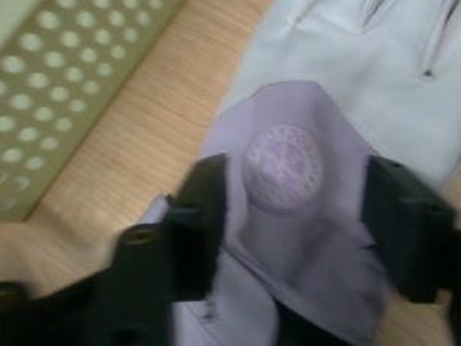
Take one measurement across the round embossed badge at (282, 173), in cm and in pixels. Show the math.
Actual span ≈ 2.8 cm
Endpoints: (282, 126), (282, 209)
Span in pixels = 209 - 126 = 83 px
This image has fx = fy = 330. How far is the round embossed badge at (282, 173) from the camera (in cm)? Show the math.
Distance = focal length * actual span / span in pixels = 330 * 2.8 / 83 = 11.1 cm
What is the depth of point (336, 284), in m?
0.096
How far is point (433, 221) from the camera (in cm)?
6.8
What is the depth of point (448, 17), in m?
0.126
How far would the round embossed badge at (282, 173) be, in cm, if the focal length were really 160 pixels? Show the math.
Distance = focal length * actual span / span in pixels = 160 * 2.8 / 83 = 5.4 cm
